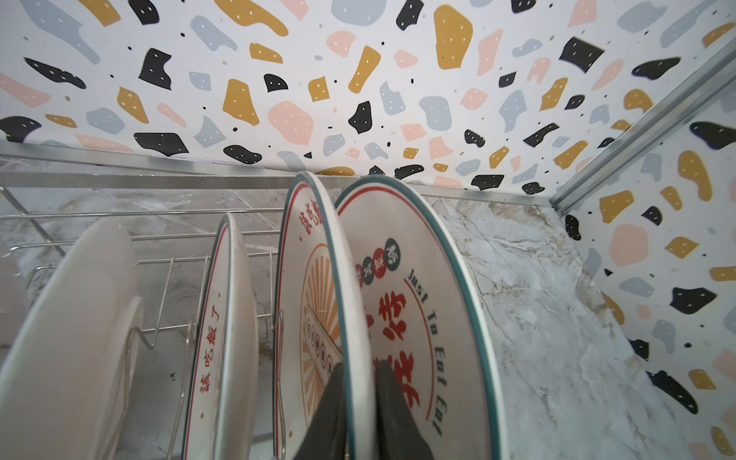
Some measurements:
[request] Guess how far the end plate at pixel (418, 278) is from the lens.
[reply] Around 11.9 centimeters
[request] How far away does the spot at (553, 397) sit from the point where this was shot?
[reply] Around 28.1 centimeters
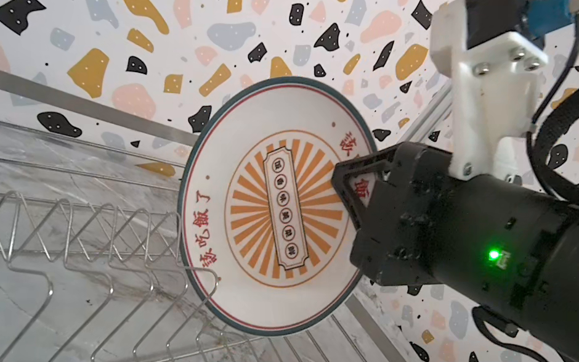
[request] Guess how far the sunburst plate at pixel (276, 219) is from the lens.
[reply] Around 31.9 centimeters
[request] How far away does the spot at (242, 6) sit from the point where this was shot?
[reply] Around 55.8 centimeters
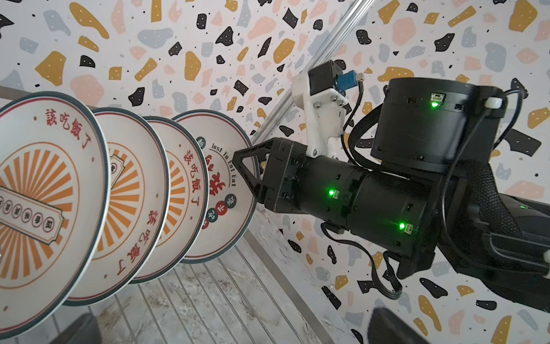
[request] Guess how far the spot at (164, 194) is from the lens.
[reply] Around 23.4 centimeters
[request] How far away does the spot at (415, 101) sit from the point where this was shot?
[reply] Around 20.8 centimeters
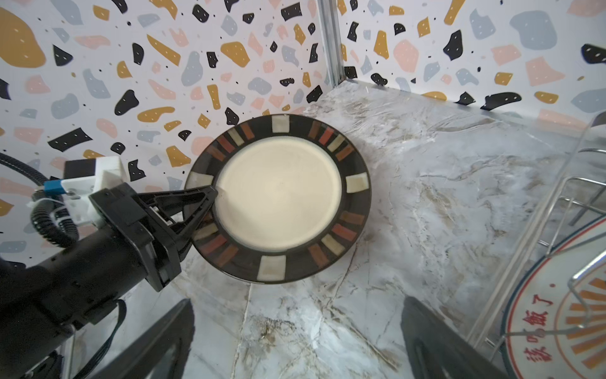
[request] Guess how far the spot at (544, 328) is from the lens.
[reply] Around 16.6 centimeters
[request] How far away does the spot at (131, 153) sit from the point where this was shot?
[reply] Around 43.5 centimeters
